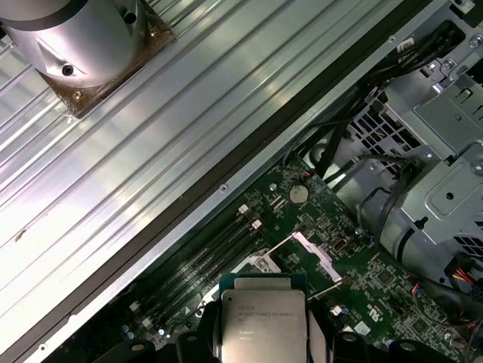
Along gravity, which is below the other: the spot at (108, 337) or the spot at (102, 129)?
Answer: spot at (102, 129)
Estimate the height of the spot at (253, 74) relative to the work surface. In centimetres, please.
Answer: 0.0
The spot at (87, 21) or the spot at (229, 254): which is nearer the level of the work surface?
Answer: spot at (229, 254)
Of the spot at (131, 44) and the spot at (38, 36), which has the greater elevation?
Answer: spot at (38, 36)
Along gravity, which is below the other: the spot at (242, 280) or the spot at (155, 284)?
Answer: spot at (155, 284)
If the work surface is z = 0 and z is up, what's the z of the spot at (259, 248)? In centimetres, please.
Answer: 3.4
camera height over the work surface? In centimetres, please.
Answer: 35.5
